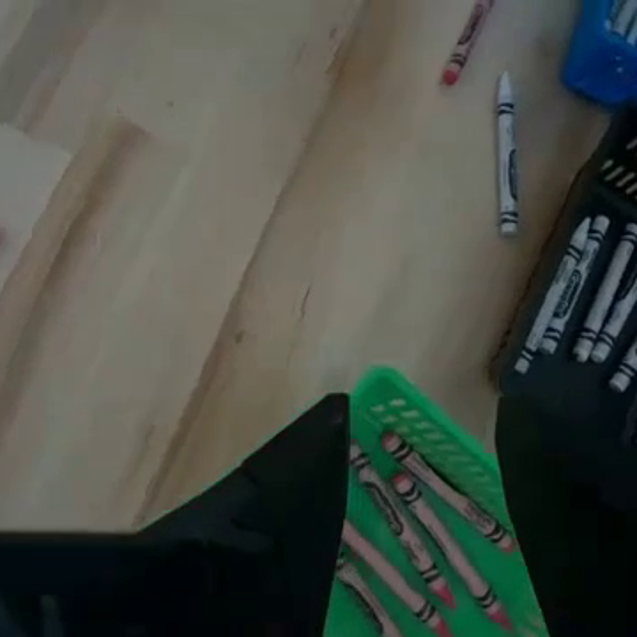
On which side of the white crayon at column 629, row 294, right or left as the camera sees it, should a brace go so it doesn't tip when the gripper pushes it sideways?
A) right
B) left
A) right
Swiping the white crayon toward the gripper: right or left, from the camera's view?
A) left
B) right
A) left
